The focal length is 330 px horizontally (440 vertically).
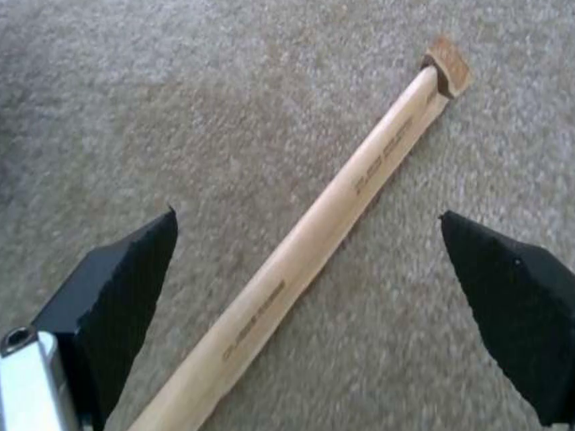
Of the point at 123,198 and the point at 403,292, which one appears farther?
the point at 123,198

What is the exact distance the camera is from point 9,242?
168mm

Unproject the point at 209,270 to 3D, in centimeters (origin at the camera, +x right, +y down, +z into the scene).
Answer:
(-3.6, 1.9, 15.1)

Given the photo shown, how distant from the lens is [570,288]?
77 millimetres

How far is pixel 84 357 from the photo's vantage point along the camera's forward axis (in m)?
0.071

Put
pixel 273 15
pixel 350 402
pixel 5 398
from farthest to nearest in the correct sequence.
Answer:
1. pixel 273 15
2. pixel 350 402
3. pixel 5 398

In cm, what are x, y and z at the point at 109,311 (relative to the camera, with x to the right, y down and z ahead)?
(-4.5, 1.8, 8.1)

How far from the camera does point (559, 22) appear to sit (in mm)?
176

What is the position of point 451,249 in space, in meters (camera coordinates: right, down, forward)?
(0.059, 0.009, 0.118)

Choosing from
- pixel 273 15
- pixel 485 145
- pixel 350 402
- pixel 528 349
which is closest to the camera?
pixel 528 349

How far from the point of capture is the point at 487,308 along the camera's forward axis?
0.099 m

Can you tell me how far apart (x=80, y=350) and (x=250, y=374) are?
0.076m

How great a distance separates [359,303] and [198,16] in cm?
16.6

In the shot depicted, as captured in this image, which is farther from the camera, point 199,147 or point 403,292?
point 199,147

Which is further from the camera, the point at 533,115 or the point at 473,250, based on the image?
the point at 533,115

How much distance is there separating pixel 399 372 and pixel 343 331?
2.4cm

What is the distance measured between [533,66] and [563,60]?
0.015 metres

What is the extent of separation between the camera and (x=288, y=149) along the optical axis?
16.8 centimetres

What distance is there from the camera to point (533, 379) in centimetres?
8.1

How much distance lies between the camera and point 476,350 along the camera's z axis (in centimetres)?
12.6

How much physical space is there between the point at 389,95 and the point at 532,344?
0.115 m

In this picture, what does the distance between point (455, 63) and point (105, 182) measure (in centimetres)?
19.0

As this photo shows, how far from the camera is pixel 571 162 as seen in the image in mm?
148
